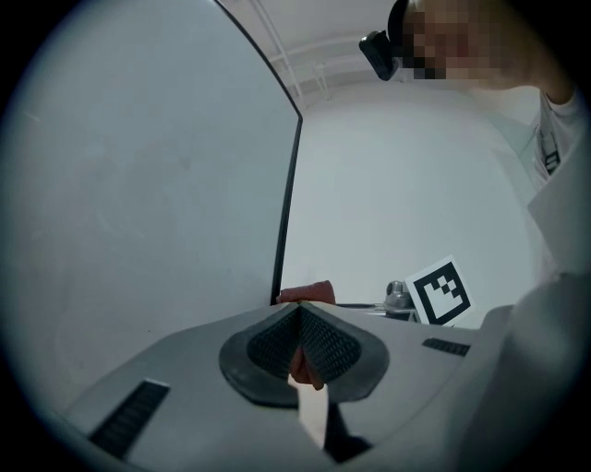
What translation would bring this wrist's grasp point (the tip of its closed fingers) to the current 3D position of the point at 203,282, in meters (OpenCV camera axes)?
(-0.099, -0.007, 0.008)

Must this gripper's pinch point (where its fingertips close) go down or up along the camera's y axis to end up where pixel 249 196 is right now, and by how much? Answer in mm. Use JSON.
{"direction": "up", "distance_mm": 106}

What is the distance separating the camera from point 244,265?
16.8cm

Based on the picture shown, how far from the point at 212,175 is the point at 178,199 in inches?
1.84

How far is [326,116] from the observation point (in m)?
1.041

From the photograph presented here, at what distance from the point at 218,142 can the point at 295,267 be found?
0.675m

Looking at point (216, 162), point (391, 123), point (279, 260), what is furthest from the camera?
point (391, 123)

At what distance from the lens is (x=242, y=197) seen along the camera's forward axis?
0.168 metres

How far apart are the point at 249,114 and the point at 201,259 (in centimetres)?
21.9

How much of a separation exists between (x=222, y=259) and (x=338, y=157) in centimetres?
98.7

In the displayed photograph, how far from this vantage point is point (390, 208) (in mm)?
651

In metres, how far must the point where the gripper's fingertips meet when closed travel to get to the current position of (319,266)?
0.606

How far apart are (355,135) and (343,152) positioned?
206 mm

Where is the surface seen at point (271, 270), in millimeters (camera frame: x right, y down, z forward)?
(-39, 57, 217)

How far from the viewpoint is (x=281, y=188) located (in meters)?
0.249

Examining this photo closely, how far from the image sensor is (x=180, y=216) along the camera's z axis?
0.101m

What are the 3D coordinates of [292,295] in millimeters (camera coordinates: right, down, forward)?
(-5, 78, 170)

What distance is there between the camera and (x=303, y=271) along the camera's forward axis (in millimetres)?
717

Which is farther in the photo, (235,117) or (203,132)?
(235,117)

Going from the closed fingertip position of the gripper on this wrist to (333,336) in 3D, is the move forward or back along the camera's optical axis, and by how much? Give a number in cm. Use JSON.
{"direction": "back", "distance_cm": 4.0}

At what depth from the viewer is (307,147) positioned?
0.982 metres

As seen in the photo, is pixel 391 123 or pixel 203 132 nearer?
pixel 203 132

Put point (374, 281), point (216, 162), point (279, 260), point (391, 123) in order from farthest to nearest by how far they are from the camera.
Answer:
point (391, 123) → point (374, 281) → point (279, 260) → point (216, 162)

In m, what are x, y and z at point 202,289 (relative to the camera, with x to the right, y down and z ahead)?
(-0.091, 0.054, 0.116)

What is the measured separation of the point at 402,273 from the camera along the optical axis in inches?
21.54

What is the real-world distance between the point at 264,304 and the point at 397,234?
0.693 metres

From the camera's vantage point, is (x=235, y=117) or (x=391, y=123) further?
(x=391, y=123)
